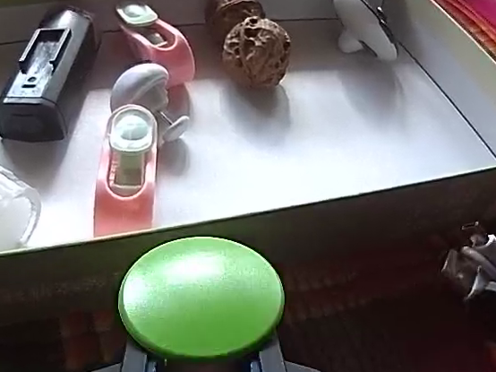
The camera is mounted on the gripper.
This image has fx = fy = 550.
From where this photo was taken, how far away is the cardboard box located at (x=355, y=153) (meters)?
0.221
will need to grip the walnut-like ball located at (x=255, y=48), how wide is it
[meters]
0.028
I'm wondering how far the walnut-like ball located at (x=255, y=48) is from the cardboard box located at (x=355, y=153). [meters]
0.060
